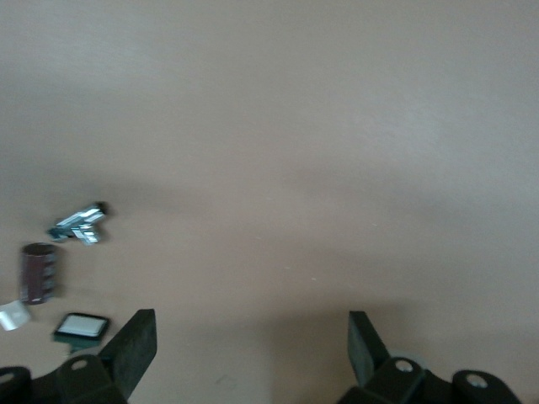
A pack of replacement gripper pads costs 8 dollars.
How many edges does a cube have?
12 edges
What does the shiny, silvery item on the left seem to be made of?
Shiny metal, or something with a chrome finish
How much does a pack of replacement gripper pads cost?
8 dollars
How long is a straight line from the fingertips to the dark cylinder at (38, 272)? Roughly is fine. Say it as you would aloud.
thirty centimetres
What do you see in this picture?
I see a plain beige-grey surface with a shiny silvery item, a dark reddish-brown cylinder, a small whitish piece and a dark item with a pale rectangular top on the left, plus two black gripper fingers at the bottom.
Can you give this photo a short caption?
A few small objects sit at the left side of a plain, pale surface, with black gripper fingers at the bottom.
